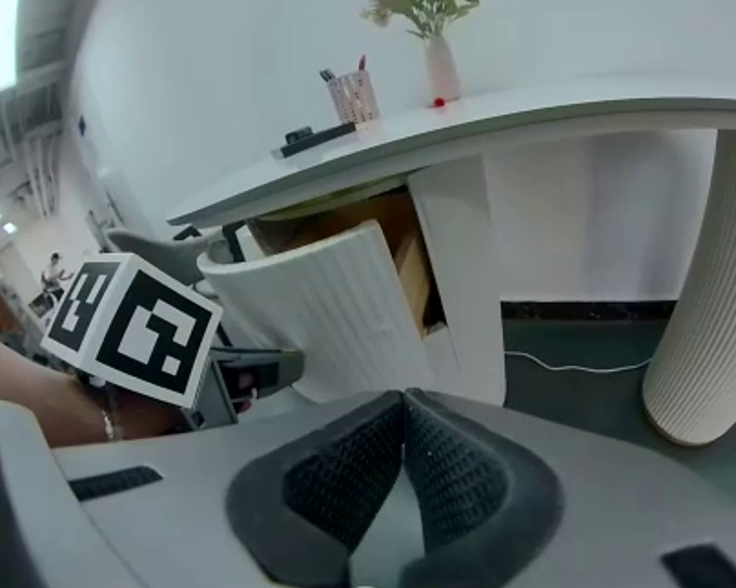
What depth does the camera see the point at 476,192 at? 13.6 inches
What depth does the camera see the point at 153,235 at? 83.0 inches
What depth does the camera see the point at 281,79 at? 29.3 inches
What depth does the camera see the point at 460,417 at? 3.4 inches
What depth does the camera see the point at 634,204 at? 20.3 inches
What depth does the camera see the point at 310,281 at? 9.2 inches
